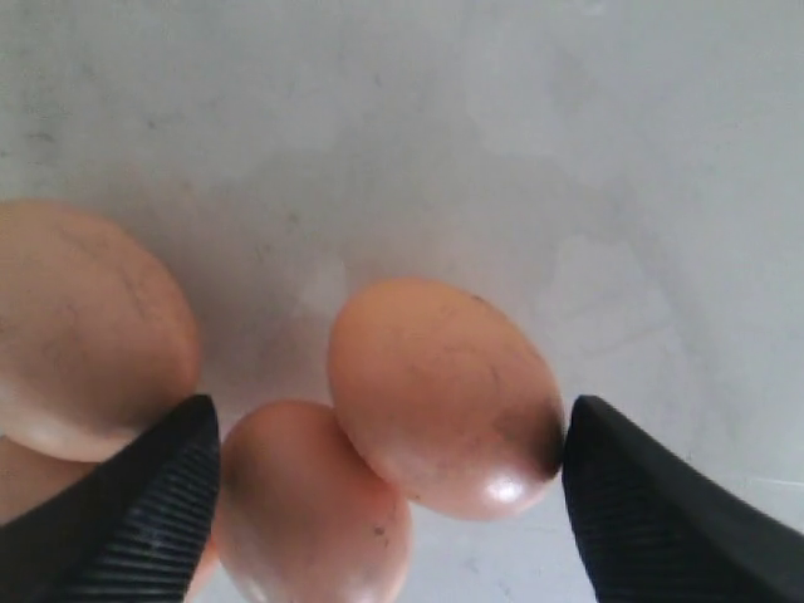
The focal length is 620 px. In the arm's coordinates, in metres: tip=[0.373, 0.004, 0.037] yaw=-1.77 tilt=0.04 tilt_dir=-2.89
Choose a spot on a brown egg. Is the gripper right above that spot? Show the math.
Brown egg: at (310, 528)
Where the gripper would land: (397, 438)
Error right in the image ≈ -0.016 m
Error up in the image ≈ -0.012 m
Image right, in the arm's axes = (cos(yaw), sin(yaw)) = (cos(-1.77), sin(-1.77)) = (-0.198, -0.980)
Image up, in the arm's axes = (-sin(yaw), cos(yaw)) = (0.980, -0.198)
Move = error right × image right + error up × image up = -0.016 × (-0.198, -0.980) + (-0.012) × (0.980, -0.198) = (-0.009, 0.018) m
Target = tip + move = (0.373, 0.004) + (-0.009, 0.018) = (0.364, 0.022) m
Length of the move = √((-0.009)² + 0.018²) = 0.02012 m
Lined up (within 0.02 m)? 0.02012 ≥ 0.02, so no
